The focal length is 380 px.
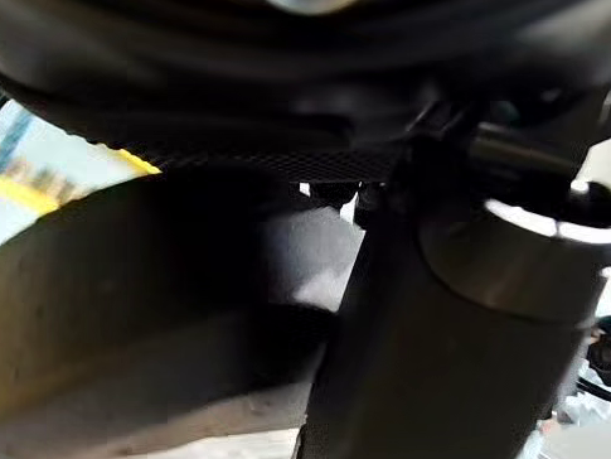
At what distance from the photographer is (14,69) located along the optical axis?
6.3 cm

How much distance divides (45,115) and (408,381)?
0.082 m

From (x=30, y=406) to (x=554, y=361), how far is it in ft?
0.406

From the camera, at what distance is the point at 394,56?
0.180 ft

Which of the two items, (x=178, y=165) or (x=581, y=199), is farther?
(x=178, y=165)

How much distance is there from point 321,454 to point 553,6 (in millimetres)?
90

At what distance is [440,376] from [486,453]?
0.073ft

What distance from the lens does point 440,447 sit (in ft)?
0.239

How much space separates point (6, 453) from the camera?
0.105 meters

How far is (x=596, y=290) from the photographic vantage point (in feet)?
0.208

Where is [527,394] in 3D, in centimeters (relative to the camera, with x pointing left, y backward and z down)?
(-4.0, -6.8, 3.0)

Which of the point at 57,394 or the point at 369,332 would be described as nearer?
the point at 369,332

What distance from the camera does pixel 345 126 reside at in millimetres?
64

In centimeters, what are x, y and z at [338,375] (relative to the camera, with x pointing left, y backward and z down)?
(-0.7, -7.9, 3.1)

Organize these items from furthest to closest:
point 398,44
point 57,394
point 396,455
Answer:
1. point 57,394
2. point 396,455
3. point 398,44

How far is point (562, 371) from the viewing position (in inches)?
2.65

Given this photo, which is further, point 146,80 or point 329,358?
point 329,358

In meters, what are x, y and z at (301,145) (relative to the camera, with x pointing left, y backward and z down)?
(0.001, -0.068, -0.015)

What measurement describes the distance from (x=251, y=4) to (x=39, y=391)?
0.106 metres

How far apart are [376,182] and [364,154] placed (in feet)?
0.043

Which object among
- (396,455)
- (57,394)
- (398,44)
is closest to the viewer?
(398,44)

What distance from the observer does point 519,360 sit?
0.214 feet

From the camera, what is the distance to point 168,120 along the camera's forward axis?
0.214 feet
